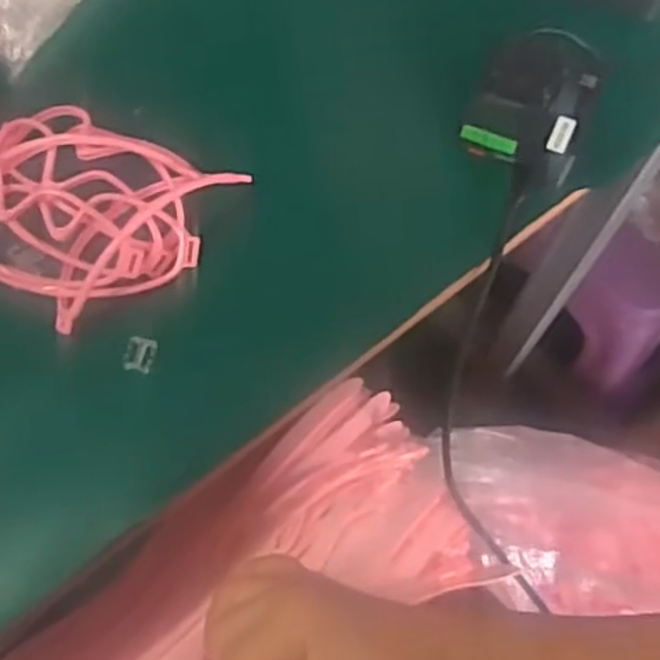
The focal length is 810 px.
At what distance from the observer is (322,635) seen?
1.094 ft

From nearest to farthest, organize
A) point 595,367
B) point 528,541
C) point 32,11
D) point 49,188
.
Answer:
1. point 49,188
2. point 32,11
3. point 528,541
4. point 595,367

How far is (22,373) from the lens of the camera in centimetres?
46.5

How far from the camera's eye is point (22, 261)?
47.8 cm

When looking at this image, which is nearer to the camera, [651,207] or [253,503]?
[253,503]

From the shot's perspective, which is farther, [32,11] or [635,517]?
[635,517]

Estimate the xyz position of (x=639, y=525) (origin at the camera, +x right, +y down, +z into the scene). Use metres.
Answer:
(0.359, 0.227, 0.970)

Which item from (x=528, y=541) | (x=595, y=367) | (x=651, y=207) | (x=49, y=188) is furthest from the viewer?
(x=595, y=367)

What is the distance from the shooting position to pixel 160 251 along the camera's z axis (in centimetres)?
47.0

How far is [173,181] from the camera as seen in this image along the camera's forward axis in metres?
0.473

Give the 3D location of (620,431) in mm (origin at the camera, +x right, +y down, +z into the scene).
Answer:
(396, 139, 1137)

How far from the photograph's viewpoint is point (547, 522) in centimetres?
95.3

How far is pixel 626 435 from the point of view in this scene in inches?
44.71

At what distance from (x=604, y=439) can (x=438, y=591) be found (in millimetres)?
680

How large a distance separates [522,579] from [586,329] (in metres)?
0.554

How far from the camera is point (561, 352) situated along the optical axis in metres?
1.113

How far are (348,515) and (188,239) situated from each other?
218 millimetres

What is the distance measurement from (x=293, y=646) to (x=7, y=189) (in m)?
0.296

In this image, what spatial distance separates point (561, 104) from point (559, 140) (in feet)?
0.072

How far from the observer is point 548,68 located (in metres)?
0.488

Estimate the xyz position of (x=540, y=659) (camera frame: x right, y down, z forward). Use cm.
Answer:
(8.7, 13.7, 34.5)

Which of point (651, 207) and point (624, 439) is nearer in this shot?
point (651, 207)

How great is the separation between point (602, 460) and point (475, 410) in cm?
24.1
